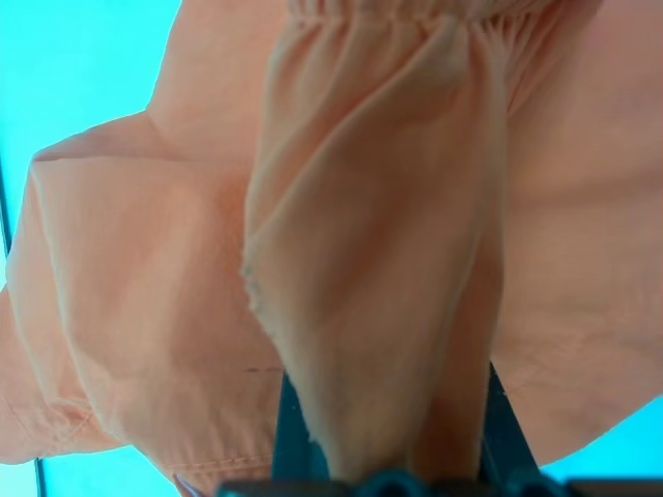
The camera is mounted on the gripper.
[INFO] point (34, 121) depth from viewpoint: 22 centimeters
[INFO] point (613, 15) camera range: 14 centimeters
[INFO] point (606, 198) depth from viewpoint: 16 centimeters
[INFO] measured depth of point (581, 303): 17 centimeters
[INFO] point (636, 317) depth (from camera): 16 centimeters
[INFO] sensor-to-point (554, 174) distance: 16 centimeters
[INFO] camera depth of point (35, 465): 20 centimeters
